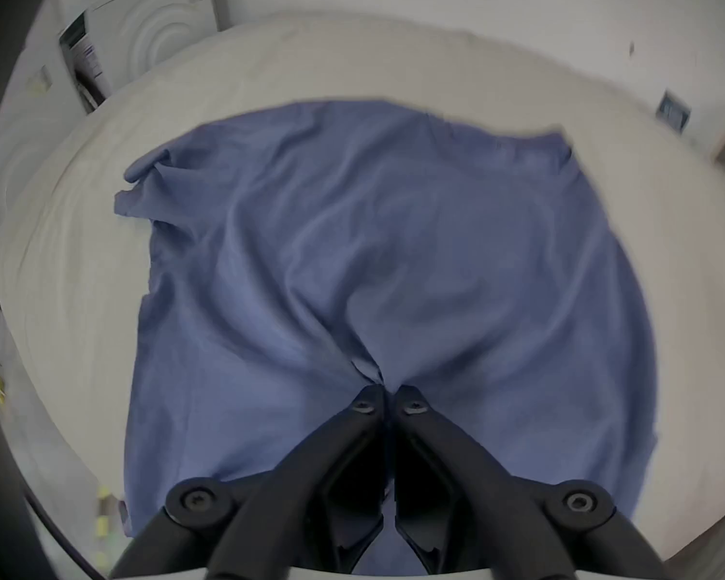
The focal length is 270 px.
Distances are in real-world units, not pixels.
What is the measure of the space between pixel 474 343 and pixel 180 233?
23.6 cm

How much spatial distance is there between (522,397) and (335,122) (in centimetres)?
27.8

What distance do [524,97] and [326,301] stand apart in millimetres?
479

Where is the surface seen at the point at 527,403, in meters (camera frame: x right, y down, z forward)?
(0.107, 0.079, 0.151)

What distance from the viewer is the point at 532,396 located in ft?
0.501

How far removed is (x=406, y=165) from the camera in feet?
0.693

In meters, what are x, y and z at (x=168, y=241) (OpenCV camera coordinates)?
(-0.159, -0.035, 0.187)

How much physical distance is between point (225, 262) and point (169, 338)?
70 mm

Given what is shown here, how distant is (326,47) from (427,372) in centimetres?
59.3

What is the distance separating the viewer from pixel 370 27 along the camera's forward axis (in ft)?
1.724

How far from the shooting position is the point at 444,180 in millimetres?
206

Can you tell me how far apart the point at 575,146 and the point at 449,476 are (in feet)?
1.414

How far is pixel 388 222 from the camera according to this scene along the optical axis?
0.193 metres

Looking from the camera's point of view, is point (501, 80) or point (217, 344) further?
point (501, 80)

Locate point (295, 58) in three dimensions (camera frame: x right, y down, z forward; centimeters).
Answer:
(-13.2, -40.3, 36.1)

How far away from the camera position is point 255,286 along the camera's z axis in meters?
0.170

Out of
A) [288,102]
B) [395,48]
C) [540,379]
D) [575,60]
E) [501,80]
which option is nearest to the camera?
[540,379]

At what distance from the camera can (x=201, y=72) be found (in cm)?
35.7

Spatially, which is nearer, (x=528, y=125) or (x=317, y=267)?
(x=317, y=267)

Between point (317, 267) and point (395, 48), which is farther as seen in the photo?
point (395, 48)

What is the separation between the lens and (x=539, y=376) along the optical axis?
0.157 metres

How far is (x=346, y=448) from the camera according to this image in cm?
7.2

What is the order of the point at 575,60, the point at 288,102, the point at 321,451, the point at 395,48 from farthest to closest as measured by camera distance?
the point at 575,60, the point at 395,48, the point at 288,102, the point at 321,451
